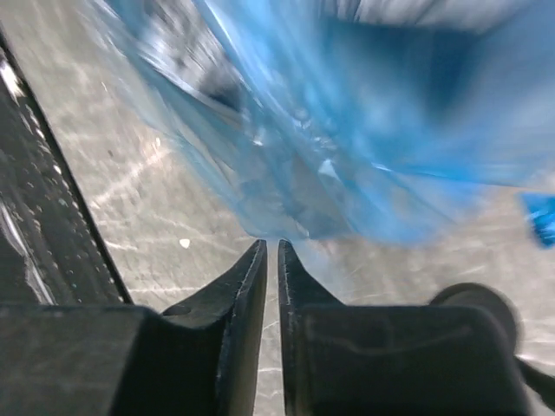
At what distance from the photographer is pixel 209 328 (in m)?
0.067

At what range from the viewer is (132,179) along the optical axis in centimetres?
33.8

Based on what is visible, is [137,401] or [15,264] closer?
[137,401]

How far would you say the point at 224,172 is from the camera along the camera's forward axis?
34.2 centimetres

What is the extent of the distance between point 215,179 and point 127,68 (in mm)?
139

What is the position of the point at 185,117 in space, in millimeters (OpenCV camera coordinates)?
(-97, -88, 335)

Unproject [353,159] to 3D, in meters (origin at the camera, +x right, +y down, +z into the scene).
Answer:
(0.071, -0.047, 0.348)

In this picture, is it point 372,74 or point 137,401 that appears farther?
point 372,74

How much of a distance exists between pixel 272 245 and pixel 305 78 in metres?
0.170

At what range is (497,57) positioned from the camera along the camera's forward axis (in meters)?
0.345

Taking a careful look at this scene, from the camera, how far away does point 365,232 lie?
0.357 meters

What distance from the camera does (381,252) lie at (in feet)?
1.178

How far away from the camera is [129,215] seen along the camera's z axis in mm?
340

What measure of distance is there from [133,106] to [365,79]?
0.233m

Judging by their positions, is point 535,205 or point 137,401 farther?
point 535,205

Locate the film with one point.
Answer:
(303, 191)

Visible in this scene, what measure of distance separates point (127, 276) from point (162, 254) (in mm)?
42

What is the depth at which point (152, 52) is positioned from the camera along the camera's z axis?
33.0 cm
